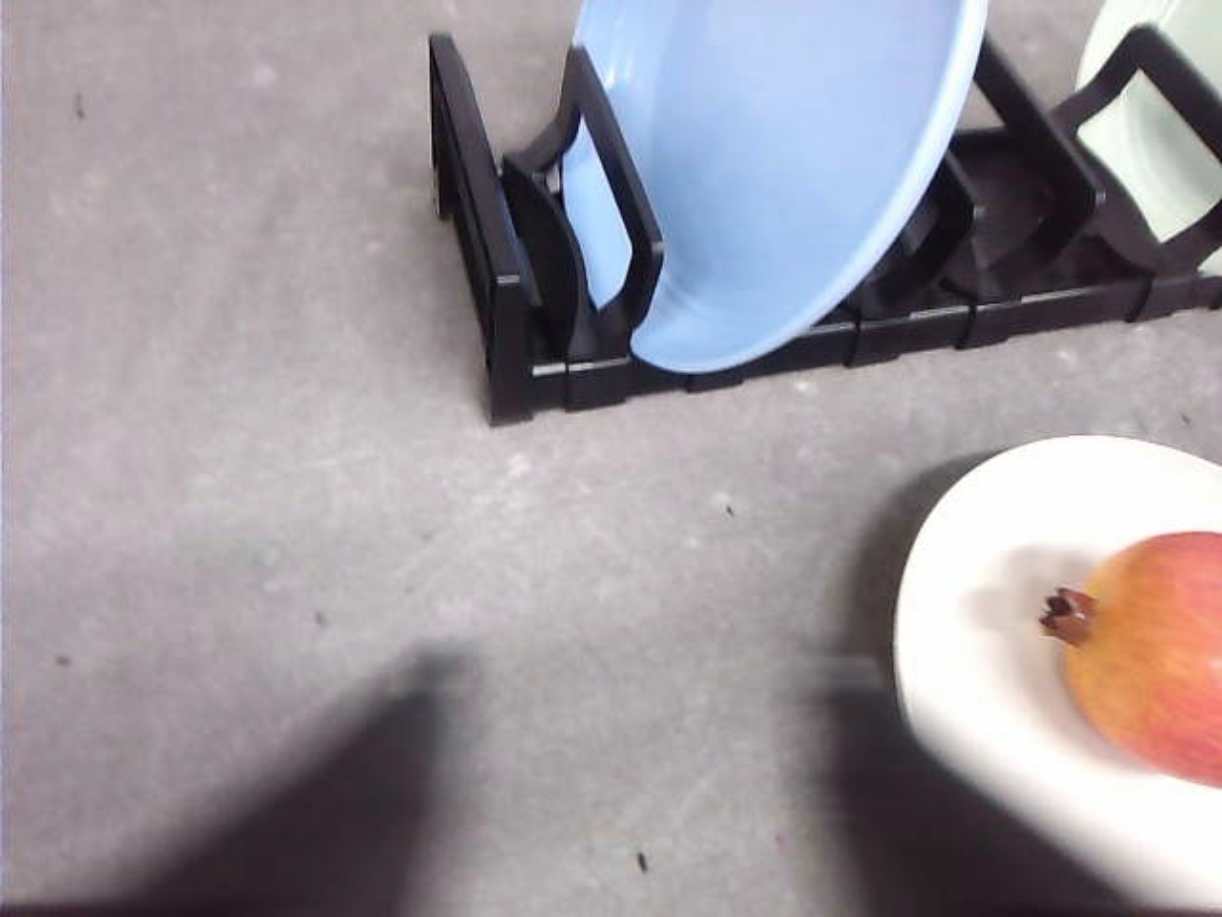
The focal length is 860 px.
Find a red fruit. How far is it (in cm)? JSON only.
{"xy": [1142, 658], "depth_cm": 25.7}
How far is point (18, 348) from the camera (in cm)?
31.2
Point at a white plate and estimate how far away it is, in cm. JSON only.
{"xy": [1028, 524], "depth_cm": 33.4}
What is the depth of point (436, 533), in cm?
30.1
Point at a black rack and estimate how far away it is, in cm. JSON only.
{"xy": [1024, 239], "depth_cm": 38.5}
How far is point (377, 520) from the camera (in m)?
0.30
